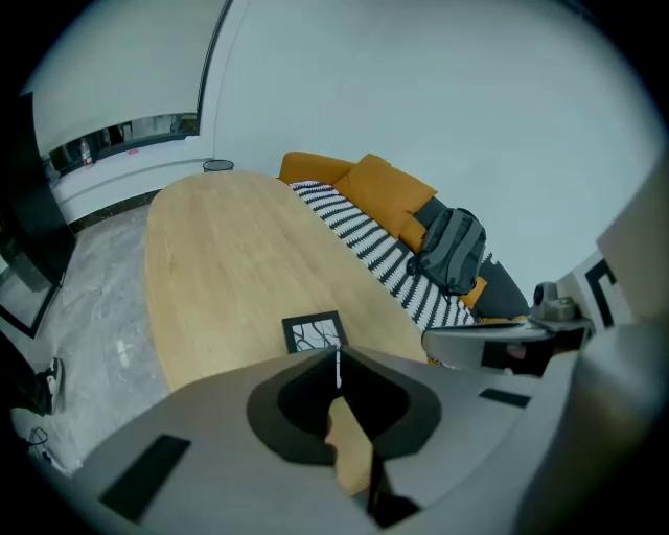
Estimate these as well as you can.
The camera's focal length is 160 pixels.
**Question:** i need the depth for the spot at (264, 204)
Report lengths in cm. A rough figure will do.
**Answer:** ~47 cm.

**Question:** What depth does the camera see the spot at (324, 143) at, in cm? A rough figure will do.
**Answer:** ~133 cm.

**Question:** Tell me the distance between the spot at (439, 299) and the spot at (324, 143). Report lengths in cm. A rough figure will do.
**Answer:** ~165 cm.

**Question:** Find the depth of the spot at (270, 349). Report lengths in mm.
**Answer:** ~235 mm.

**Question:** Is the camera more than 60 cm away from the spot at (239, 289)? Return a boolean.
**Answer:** False

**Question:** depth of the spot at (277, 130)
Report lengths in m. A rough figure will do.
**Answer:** ~1.05 m.

